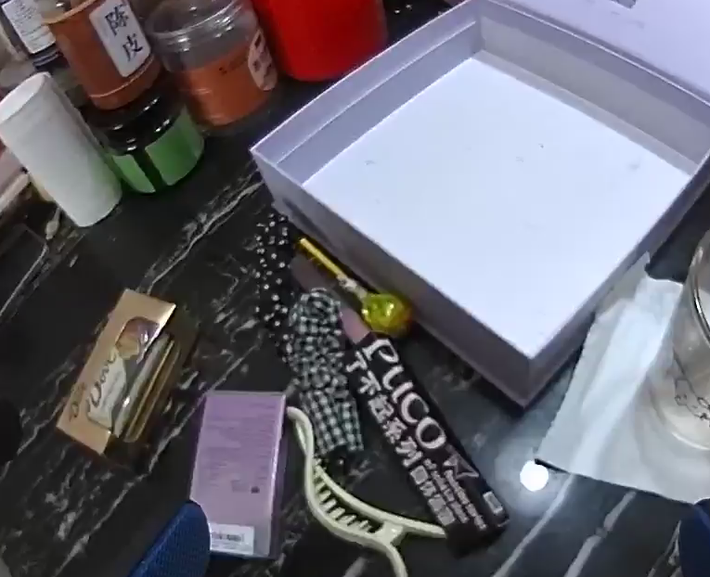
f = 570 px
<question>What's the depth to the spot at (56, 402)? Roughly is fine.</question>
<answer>Approximately 0.36 m.</answer>
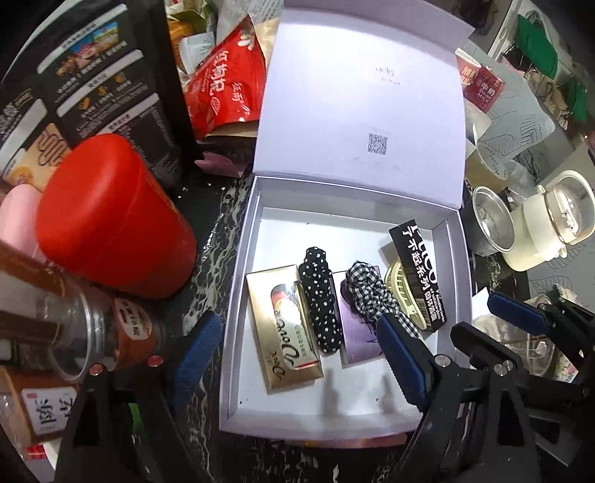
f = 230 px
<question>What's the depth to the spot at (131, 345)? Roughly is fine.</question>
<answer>Approximately 0.14 m.</answer>
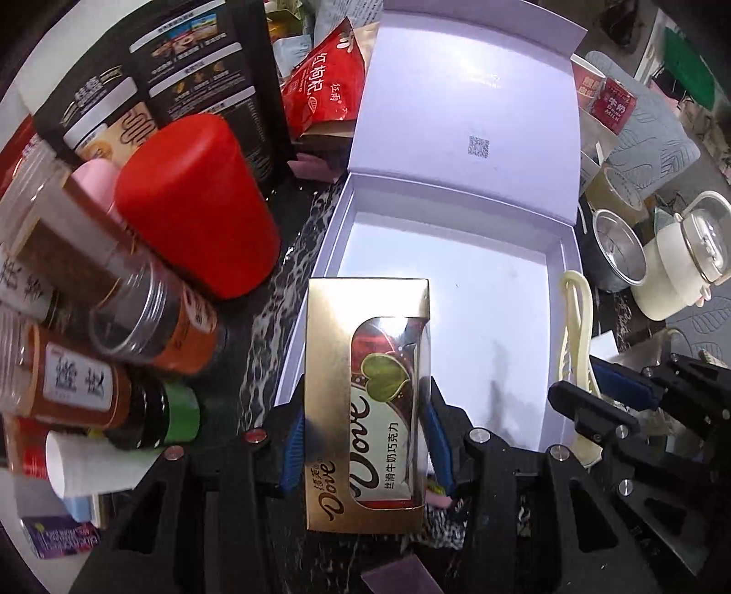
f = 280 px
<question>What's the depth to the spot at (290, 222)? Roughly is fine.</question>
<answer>Approximately 0.29 m.</answer>
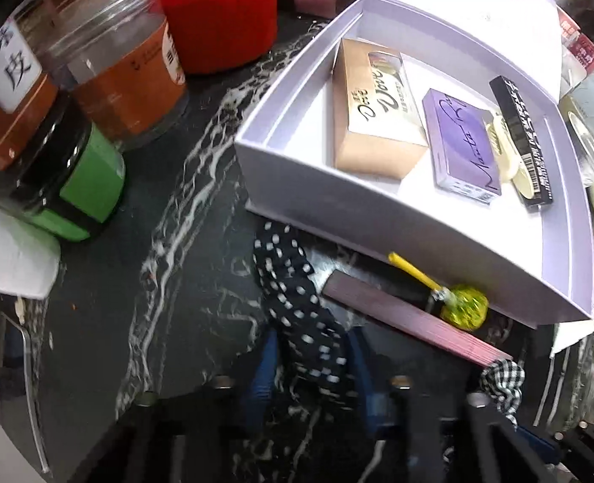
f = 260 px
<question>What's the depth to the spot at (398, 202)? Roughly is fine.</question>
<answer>Approximately 0.09 m.</answer>
